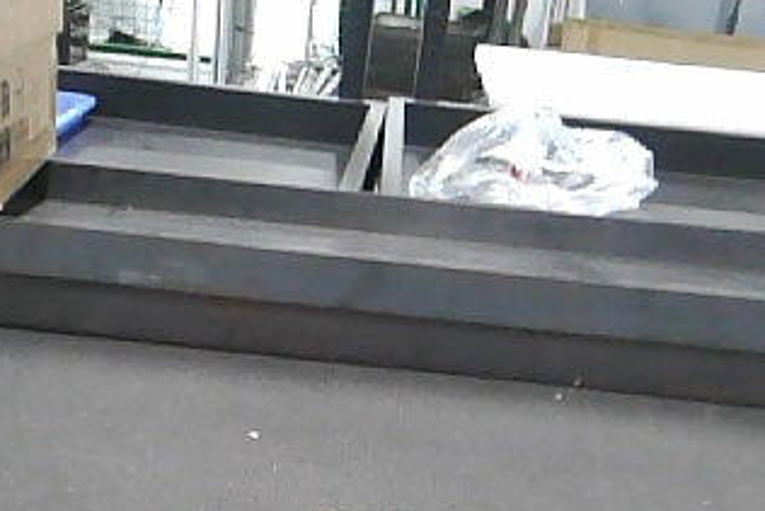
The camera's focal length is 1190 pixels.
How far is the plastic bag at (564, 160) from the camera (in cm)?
147.2
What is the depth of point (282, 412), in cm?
72.5
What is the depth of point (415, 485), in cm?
65.9
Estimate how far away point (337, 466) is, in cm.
67.0
